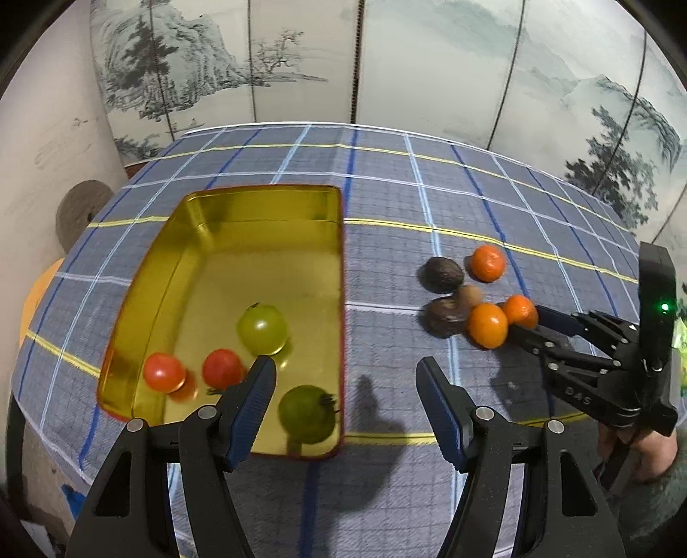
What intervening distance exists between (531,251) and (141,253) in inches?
19.82

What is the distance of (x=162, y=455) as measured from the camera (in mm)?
56

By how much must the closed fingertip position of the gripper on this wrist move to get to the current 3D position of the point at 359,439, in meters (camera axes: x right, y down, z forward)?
(0.011, 0.068, 0.031)

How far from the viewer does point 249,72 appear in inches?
29.68

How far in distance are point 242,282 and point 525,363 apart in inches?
10.88

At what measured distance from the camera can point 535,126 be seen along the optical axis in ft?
1.976

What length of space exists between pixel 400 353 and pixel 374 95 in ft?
2.736

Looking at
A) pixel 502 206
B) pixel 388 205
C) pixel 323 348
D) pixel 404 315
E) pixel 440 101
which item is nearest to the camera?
pixel 323 348

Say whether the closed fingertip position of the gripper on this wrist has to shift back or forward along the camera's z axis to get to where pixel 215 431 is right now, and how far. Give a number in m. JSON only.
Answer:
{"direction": "back", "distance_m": 0.064}

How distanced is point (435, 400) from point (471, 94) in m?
0.937

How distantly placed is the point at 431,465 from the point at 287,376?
125mm

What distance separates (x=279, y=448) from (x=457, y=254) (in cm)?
25.4

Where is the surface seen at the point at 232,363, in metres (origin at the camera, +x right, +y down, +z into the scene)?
(-0.076, 0.050, 0.164)

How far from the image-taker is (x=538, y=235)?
1.022 ft

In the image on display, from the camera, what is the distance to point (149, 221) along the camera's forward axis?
28.7cm

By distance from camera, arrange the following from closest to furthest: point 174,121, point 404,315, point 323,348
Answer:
point 323,348 → point 404,315 → point 174,121

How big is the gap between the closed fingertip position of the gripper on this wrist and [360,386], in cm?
6.6

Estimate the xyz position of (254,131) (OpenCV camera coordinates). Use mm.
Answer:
(-191, -338, 467)

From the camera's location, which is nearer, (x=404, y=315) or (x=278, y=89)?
(x=404, y=315)

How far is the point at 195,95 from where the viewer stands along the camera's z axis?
2.674 ft

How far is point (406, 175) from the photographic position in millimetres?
366

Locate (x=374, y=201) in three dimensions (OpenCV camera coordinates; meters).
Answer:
(0.038, -0.113, 0.319)

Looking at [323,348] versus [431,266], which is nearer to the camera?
[323,348]

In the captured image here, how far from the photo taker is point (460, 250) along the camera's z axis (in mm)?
274

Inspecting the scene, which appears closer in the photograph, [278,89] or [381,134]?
[381,134]

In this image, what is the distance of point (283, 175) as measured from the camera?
1.146ft

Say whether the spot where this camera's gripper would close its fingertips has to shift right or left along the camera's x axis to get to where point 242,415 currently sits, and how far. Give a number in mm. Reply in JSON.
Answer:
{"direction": "left", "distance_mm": 33}
